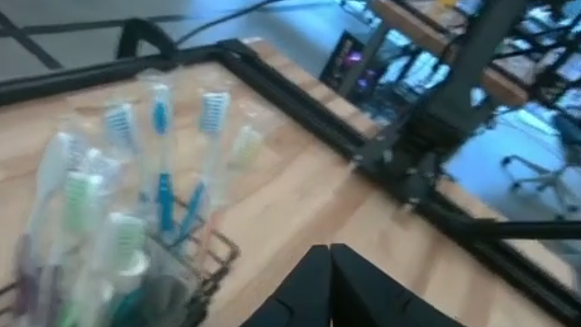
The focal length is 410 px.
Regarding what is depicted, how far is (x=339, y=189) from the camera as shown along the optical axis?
0.598 metres

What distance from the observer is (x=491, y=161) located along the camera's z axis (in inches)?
127.51

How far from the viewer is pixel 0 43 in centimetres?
182.5

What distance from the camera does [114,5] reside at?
2.534 metres

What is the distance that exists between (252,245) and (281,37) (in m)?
3.051

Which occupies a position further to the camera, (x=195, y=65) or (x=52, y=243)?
(x=195, y=65)

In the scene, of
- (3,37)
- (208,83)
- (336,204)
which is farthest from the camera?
(3,37)

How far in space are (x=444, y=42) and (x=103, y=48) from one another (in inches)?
65.24

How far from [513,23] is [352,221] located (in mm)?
346

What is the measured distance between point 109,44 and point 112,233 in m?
2.293

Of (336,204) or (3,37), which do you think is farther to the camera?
(3,37)

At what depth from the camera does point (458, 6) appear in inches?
91.27

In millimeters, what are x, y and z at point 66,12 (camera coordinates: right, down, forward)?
(-1207, -813, 2251)

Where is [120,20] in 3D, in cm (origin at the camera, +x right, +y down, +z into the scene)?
(-98.6, -82.5, 242.9)

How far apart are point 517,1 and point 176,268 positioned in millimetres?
547

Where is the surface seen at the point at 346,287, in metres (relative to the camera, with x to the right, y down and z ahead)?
(0.011, 0.025, 0.082)

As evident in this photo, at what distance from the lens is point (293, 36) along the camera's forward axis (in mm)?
3429

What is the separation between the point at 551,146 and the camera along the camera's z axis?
3367 mm

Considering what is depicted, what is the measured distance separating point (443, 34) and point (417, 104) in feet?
4.373

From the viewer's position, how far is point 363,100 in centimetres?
250.6

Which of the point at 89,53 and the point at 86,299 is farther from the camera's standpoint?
the point at 89,53

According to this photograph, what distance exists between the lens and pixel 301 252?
0.469 meters

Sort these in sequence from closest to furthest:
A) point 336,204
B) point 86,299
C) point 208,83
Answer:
1. point 86,299
2. point 336,204
3. point 208,83
